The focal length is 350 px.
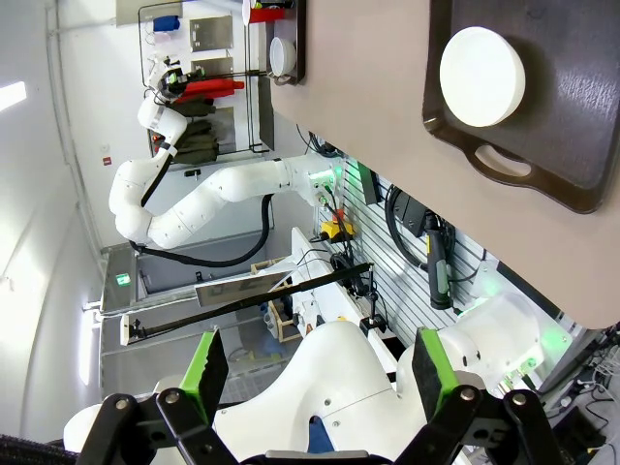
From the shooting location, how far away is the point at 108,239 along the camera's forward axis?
4095 mm

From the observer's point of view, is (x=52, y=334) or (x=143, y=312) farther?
(x=143, y=312)

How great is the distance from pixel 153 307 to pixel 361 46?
12.667 ft

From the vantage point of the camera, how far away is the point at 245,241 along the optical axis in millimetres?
4826

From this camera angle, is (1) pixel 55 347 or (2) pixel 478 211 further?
(1) pixel 55 347

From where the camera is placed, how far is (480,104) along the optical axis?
33.1 centimetres

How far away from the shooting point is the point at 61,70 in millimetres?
2726

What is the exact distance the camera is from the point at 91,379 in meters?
2.99

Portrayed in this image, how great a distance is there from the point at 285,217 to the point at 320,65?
3293 millimetres

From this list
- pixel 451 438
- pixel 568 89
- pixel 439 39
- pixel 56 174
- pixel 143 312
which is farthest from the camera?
pixel 143 312

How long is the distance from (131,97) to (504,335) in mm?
3944

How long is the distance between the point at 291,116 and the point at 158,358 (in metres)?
3.18

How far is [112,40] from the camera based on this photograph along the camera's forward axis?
2778mm

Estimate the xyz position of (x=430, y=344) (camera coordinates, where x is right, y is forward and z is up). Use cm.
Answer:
(4.5, 12.9, -4.1)

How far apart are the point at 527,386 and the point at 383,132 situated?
0.53m

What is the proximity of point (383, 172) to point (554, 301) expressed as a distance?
0.39 m

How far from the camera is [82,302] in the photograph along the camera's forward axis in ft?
10.76

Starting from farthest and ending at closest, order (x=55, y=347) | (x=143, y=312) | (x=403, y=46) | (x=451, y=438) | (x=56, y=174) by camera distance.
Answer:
(x=143, y=312) → (x=56, y=174) → (x=55, y=347) → (x=403, y=46) → (x=451, y=438)

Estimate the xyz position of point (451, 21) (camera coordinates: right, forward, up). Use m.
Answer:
(0.185, 0.383, 0.294)

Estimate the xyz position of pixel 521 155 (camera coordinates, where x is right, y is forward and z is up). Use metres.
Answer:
(0.241, 0.351, 0.099)

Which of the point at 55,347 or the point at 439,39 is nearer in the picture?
the point at 439,39

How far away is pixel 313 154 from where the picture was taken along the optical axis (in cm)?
116.0

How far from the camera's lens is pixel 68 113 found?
3028mm
